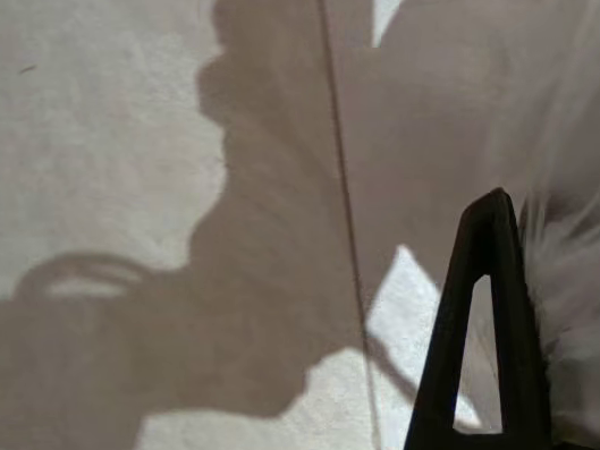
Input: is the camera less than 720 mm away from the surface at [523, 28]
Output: Yes
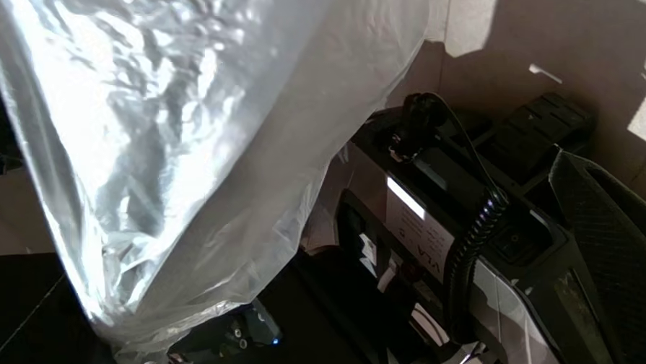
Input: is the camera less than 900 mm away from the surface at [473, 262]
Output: Yes
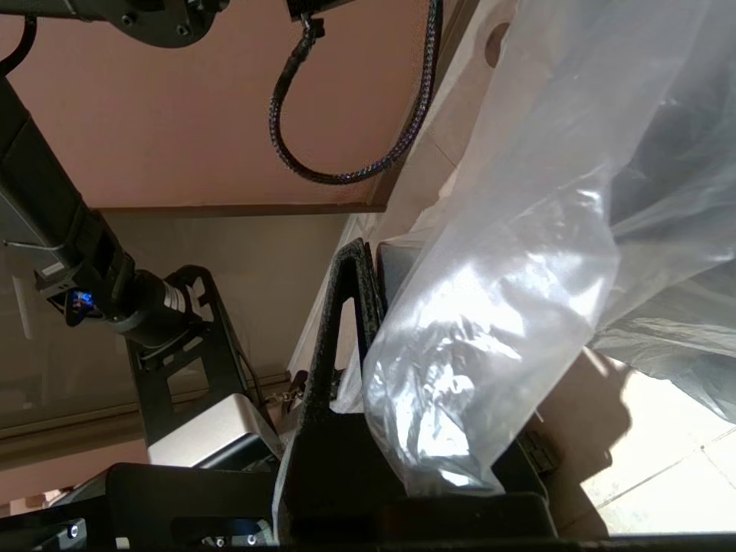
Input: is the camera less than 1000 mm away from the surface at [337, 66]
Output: Yes
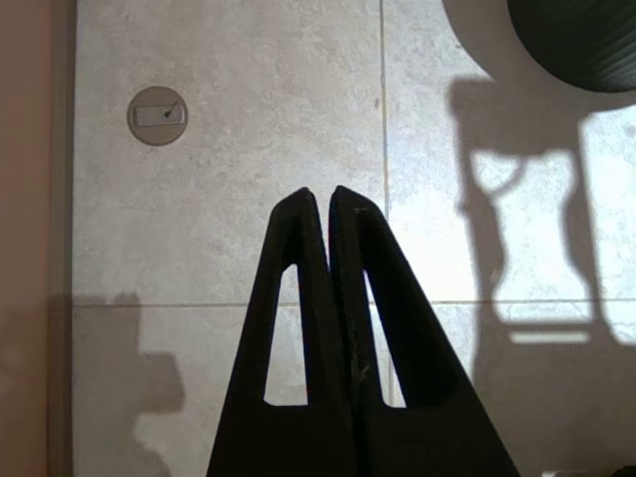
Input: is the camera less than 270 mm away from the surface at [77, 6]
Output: No
